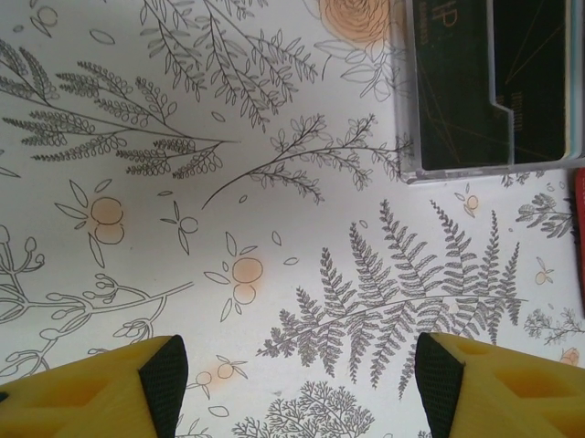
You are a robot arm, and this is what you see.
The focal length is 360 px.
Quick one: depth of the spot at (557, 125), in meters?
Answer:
0.130 m.
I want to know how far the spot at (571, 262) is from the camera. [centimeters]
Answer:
22.3 cm.
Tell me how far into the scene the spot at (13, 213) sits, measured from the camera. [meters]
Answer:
0.119 m.
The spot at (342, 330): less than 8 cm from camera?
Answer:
No.
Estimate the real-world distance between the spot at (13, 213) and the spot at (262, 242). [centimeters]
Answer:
8.8 cm.
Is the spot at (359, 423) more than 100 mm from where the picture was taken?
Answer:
Yes.
